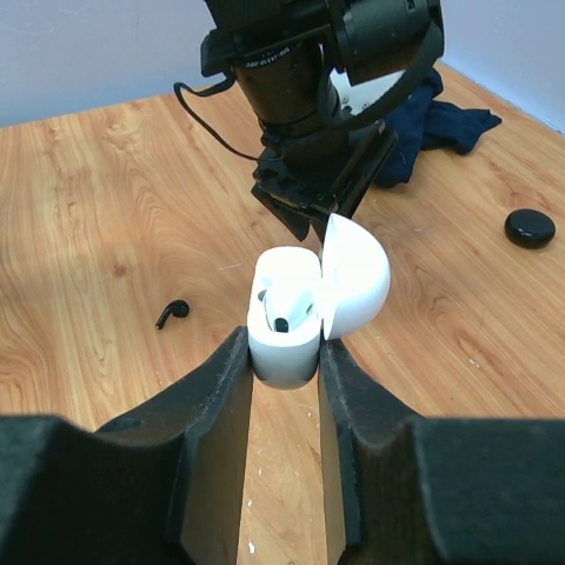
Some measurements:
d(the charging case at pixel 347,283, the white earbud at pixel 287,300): 0.017 m
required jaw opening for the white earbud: 0.013 m
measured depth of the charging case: 0.121 m
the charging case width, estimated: 0.047 m
